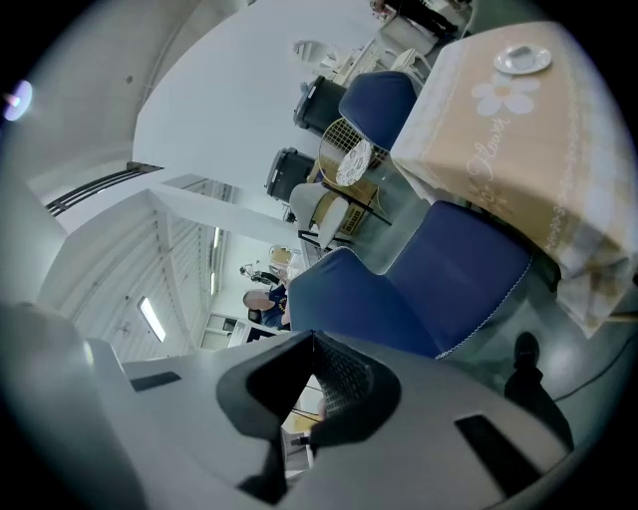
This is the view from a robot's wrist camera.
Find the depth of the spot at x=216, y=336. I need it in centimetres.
381 cm

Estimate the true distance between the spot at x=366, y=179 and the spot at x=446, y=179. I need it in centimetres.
118 cm

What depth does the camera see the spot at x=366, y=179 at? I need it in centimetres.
132 cm

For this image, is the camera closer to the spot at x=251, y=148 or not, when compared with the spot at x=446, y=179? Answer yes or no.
no

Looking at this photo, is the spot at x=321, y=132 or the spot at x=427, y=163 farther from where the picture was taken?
the spot at x=321, y=132

